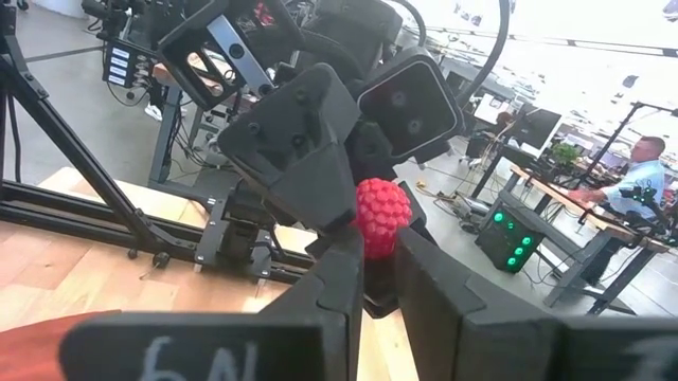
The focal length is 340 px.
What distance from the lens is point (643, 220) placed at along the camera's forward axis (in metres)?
2.911

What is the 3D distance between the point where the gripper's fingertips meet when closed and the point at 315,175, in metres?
0.034

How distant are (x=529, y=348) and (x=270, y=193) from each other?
109 mm

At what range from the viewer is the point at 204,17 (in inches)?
5.91

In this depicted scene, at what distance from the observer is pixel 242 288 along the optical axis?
1.839ft

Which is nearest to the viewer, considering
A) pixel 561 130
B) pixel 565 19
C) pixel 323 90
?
pixel 323 90

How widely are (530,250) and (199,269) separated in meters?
3.222

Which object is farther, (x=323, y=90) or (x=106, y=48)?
(x=106, y=48)

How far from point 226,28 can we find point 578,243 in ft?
11.652

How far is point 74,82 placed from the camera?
9.218ft

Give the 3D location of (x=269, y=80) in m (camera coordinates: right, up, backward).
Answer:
(-0.033, 0.051, -0.164)

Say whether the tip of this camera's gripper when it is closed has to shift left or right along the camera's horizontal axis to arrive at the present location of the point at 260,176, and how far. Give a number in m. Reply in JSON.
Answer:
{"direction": "left", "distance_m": 0.045}

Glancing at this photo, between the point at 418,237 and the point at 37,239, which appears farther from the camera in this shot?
the point at 37,239

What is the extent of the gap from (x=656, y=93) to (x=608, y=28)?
999mm

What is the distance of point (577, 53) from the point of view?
434.2cm

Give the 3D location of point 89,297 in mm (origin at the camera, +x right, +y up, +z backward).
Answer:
(-321, -140, -437)

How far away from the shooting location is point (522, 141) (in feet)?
12.373

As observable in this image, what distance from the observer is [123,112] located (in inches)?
106.12

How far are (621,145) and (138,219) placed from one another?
4311mm

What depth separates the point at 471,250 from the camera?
3281mm

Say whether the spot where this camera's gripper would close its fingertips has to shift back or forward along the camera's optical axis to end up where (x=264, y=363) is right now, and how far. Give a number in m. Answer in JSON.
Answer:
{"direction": "back", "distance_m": 0.073}

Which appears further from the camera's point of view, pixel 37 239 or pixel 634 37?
pixel 634 37

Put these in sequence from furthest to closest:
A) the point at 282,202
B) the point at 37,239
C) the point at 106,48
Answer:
the point at 106,48 > the point at 37,239 > the point at 282,202

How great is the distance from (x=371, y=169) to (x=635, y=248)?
12.213 feet

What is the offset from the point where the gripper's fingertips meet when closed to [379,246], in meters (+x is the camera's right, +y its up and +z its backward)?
(0.003, 0.000, -0.003)

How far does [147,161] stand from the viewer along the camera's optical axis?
2217 mm

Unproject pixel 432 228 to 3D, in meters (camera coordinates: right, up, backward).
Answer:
(0.911, -0.385, -3.369)
